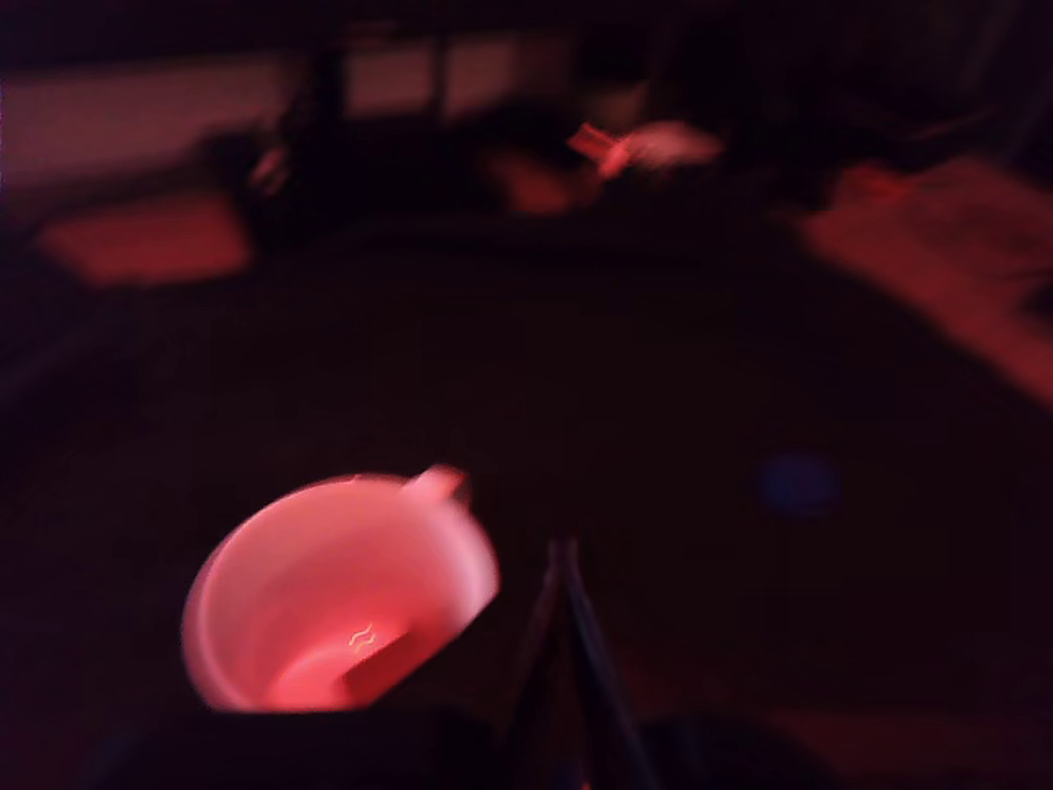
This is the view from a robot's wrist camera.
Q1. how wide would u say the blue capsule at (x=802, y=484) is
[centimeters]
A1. I'd put it at 4.0 centimeters.

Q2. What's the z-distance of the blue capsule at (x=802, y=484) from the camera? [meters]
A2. 0.354 meters from the camera.

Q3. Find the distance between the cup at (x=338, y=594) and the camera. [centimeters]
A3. 25.8 centimeters.

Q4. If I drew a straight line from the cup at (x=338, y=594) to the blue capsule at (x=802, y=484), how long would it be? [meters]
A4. 0.220 meters or so.

